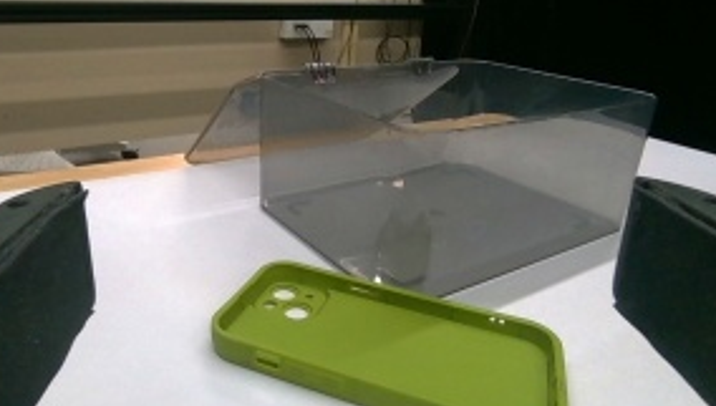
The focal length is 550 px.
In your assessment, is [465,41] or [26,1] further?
[465,41]

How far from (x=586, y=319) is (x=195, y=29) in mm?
1376

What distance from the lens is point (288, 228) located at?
0.374 metres

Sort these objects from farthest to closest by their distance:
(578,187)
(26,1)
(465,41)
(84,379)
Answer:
(465,41), (26,1), (578,187), (84,379)

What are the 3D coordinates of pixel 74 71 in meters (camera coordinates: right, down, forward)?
(-0.725, -0.334, 1.308)

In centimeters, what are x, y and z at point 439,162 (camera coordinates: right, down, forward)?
(3.9, -2.0, 27.1)

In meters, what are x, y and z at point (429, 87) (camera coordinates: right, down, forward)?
(0.062, -0.103, 0.487)

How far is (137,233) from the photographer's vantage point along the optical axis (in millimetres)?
349

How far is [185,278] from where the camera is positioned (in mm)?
304

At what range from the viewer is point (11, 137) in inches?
50.52

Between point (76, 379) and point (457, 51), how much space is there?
1.502m

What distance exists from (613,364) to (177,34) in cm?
139.8

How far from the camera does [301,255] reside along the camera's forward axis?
34.2 cm

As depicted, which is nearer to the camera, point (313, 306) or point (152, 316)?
point (152, 316)

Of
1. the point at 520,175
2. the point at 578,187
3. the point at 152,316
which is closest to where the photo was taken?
the point at 152,316

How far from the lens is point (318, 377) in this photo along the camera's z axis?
0.769 feet

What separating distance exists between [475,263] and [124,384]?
19.4 cm

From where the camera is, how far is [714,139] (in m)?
1.342

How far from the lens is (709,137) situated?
1.346 metres

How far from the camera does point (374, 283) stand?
299 mm

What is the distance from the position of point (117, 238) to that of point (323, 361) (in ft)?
0.564

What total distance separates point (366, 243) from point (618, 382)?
0.131 meters
